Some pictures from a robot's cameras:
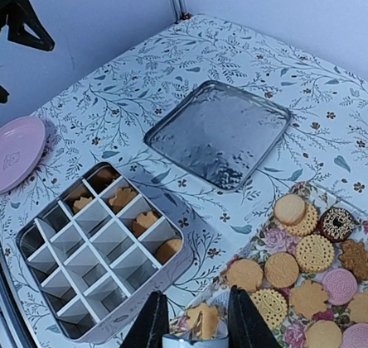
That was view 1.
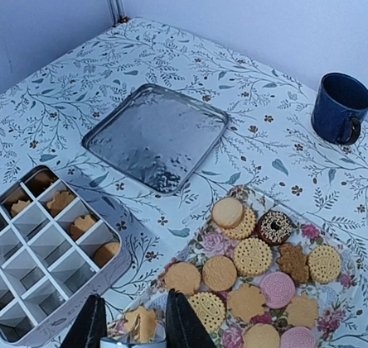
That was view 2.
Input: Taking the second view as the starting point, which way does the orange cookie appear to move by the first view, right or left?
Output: right
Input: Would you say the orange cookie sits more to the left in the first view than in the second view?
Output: no
